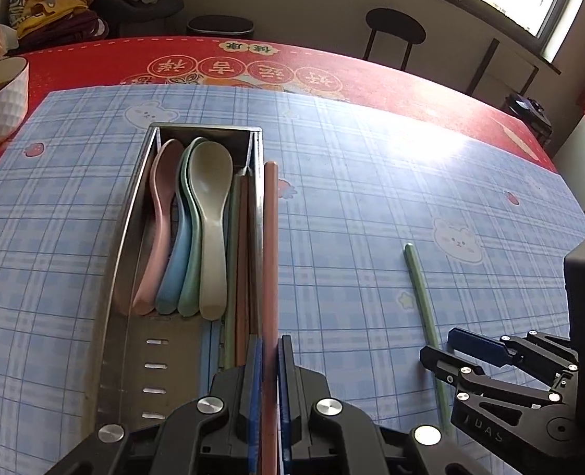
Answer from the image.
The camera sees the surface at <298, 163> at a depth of 0.312 m.
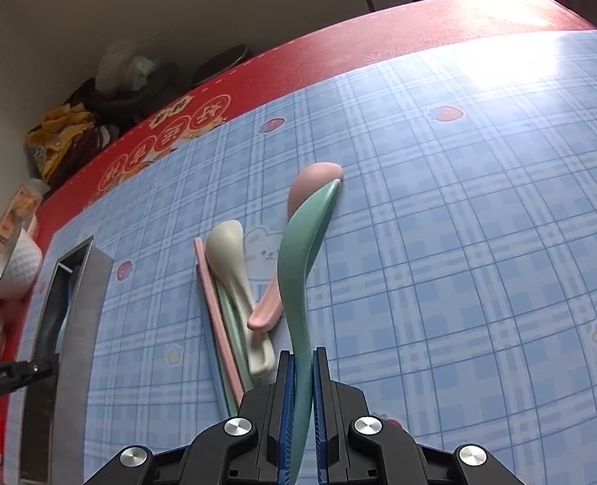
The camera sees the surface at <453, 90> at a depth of 0.264 m.
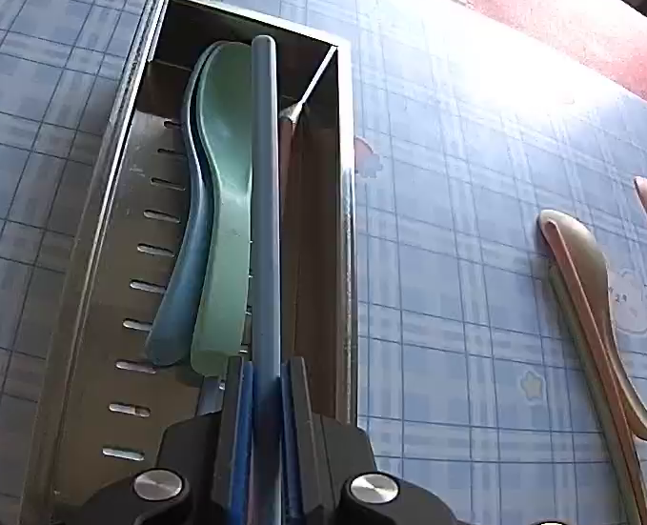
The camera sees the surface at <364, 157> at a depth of 0.294 m.
